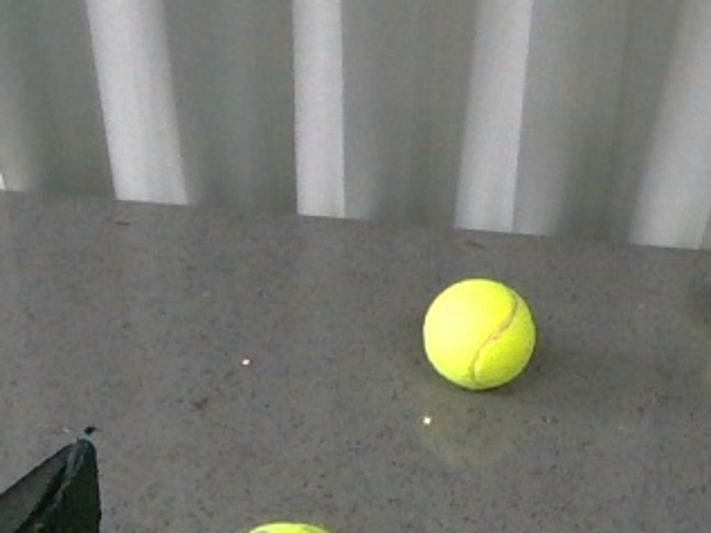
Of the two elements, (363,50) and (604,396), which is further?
(363,50)

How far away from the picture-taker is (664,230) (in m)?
0.715

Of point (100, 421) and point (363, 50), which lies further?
point (363, 50)

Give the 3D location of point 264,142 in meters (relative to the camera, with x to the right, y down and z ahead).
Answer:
(-0.074, -0.101, 0.740)

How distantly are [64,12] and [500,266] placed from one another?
0.393m

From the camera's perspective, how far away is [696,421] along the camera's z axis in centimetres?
53.1

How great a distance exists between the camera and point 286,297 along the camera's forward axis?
639mm

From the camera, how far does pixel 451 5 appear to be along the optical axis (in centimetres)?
65.4

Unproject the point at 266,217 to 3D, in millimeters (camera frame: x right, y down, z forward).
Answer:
(-73, -41, 747)

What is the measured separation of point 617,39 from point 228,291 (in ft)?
1.105

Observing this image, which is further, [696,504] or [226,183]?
[226,183]

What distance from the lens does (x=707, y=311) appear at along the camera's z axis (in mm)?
638

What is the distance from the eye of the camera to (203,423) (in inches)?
20.43

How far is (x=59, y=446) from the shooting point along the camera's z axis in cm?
49.9

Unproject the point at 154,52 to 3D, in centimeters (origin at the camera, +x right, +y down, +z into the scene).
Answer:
(-15.4, -16.4, 69.6)

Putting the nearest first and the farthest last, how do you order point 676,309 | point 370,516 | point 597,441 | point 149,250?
point 370,516
point 597,441
point 676,309
point 149,250

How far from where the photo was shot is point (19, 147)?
76.8 cm

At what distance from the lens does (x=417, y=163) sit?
0.726 metres

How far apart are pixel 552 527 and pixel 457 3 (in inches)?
14.97

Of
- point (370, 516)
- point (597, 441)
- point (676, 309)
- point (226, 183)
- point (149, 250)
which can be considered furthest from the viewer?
point (226, 183)

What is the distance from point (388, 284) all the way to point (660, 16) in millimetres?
274

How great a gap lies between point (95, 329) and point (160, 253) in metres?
0.110

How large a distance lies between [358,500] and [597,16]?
0.388 meters
